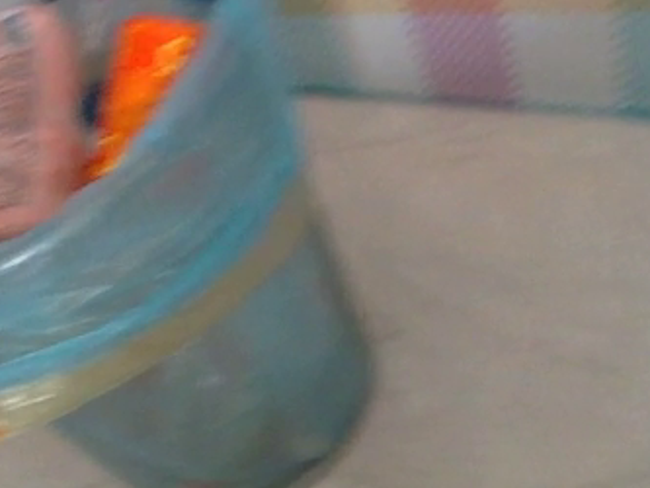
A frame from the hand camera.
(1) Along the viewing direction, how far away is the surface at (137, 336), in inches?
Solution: 14.1 in.
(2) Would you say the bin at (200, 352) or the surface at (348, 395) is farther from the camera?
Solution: The surface at (348, 395).
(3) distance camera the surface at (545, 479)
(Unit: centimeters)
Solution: 45.8 cm.
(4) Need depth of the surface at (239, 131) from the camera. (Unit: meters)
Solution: 0.361 m.
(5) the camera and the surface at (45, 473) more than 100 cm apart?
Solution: No.
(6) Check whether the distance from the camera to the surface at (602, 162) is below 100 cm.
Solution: Yes.
